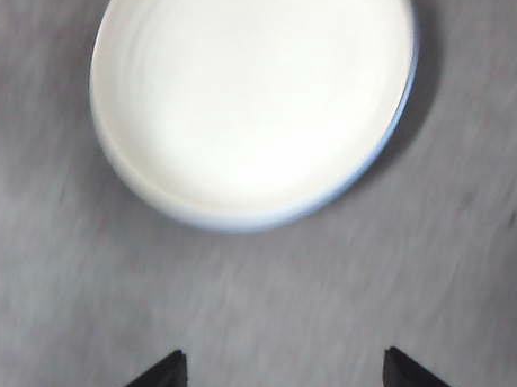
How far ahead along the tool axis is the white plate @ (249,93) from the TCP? 23.5 centimeters
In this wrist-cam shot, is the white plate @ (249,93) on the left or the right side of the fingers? Left
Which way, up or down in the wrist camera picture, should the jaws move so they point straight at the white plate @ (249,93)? Up
